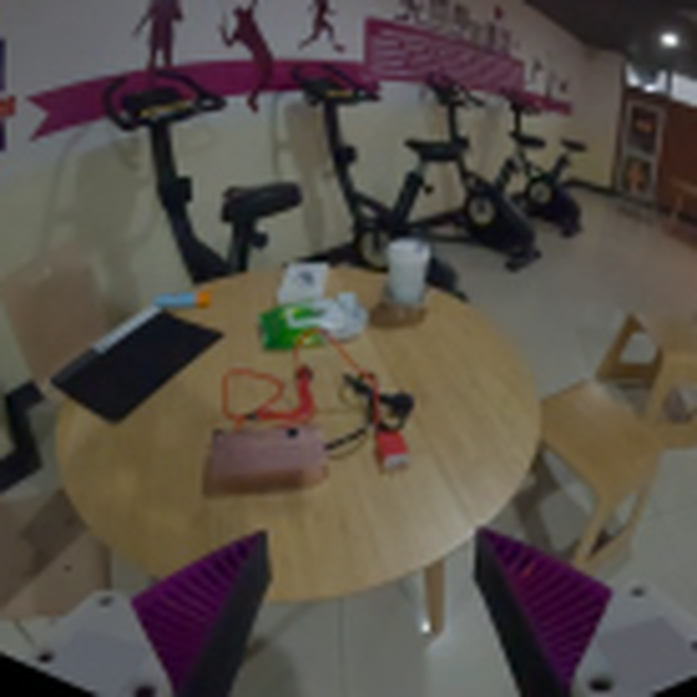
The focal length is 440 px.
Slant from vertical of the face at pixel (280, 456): 88°
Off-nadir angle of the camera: 56°
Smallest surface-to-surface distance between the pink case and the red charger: 8 centimeters
